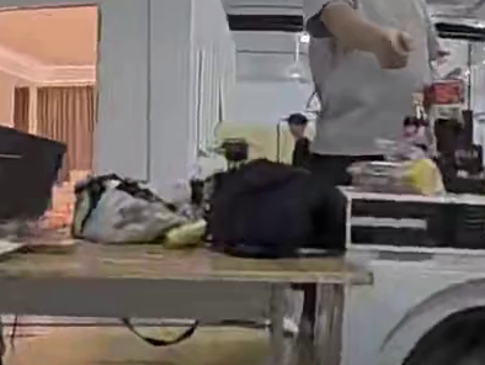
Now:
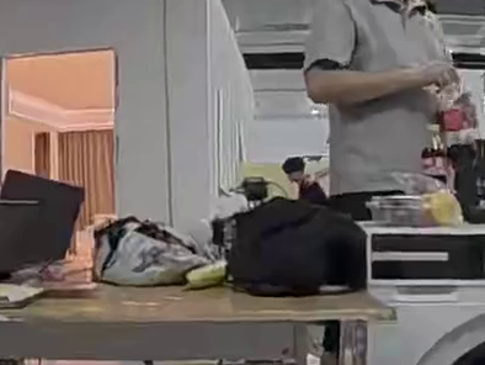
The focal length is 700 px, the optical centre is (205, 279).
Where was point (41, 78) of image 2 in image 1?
[23, 32]
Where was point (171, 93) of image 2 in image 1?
[153, 51]
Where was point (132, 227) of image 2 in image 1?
[113, 184]
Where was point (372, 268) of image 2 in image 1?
[351, 232]
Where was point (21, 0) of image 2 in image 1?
out of view
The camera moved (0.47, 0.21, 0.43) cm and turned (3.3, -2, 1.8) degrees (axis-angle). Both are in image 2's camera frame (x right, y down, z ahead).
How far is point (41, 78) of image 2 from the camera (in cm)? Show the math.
Match in image 1: (23, 32)
Lens distortion: too large to triangulate
Depth ≈ 648.1 cm
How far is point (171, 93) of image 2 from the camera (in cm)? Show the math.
Match in image 1: (153, 51)
Lens distortion: too large to triangulate
Depth ≈ 616.4 cm
